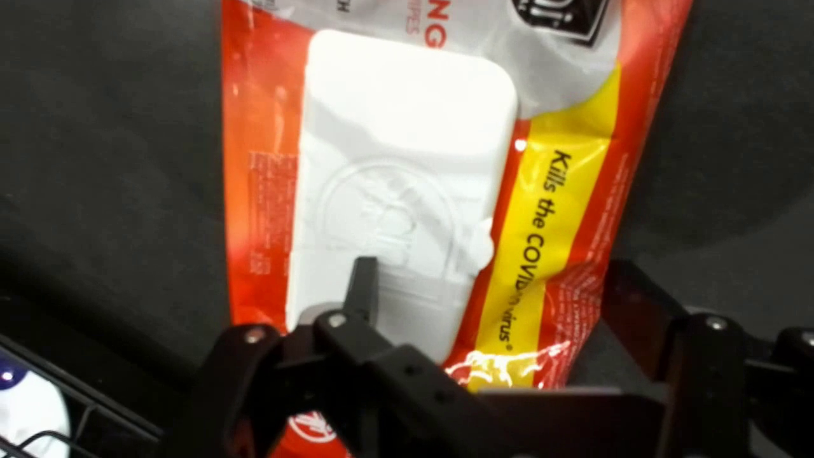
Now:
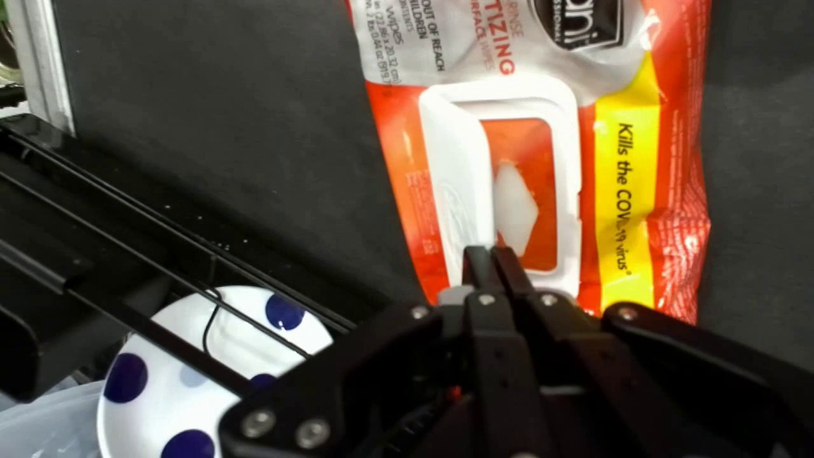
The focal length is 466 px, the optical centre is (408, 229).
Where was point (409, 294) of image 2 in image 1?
[191, 343]
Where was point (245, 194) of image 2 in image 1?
out of view
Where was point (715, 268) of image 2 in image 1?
hidden
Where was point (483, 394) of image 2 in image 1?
on the gripper
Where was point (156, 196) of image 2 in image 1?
out of view
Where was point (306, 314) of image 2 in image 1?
[29, 368]
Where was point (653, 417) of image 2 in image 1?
on the gripper
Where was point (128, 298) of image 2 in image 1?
out of view
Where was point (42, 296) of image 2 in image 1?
out of view
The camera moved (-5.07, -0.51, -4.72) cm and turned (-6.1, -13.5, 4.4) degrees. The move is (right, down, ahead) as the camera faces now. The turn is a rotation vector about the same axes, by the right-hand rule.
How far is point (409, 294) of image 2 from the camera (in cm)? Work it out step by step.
In image 1: (191, 343)
Lens distortion: small
Without the rotation = (191, 343) rotated by (6.1, 13.5, -4.4) degrees = (323, 296)
Disparity in x = 323 - 409 = -86 px
Pixels from centre = 323 - 408 = -85 px
Depth = (focal length * move right - pixels from centre * move ahead) / disparity = (466 * (-5.07) - (-85) * (-4.72)) / (-86) = (-2362.62 - 401.2) / (-86) = -2763.82 / (-86) = 32.1 cm
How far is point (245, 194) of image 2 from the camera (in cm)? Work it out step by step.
In image 1: out of view, so can't triangulate
Depth by eye: about 33.1 cm
